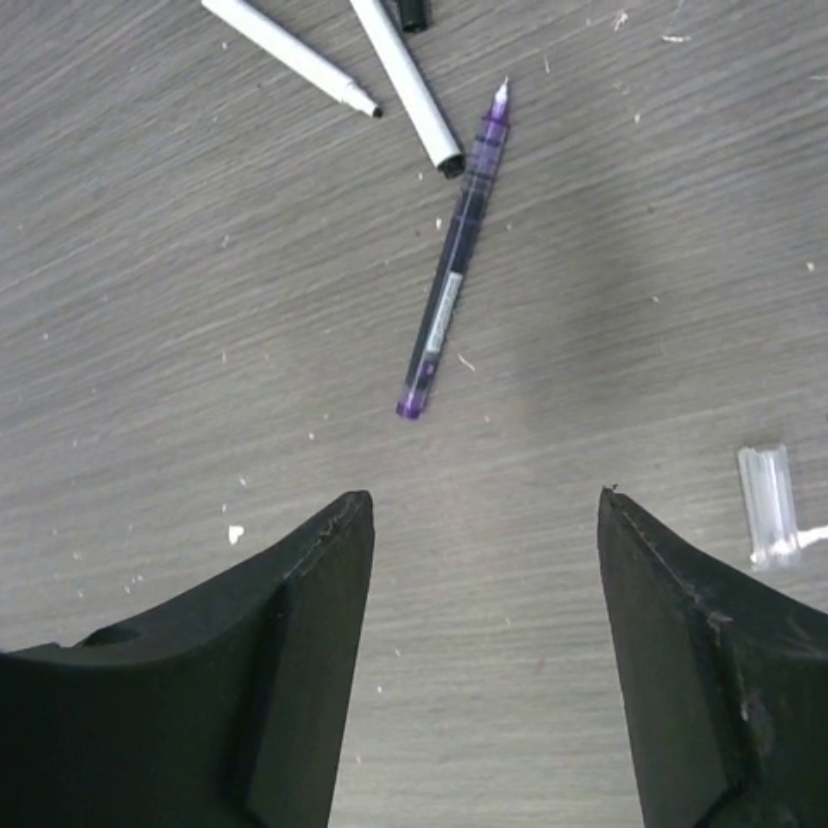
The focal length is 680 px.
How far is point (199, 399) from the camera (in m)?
0.297
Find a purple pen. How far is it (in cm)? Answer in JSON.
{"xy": [485, 159], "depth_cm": 22.4}
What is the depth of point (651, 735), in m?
0.098
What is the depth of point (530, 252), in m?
0.234
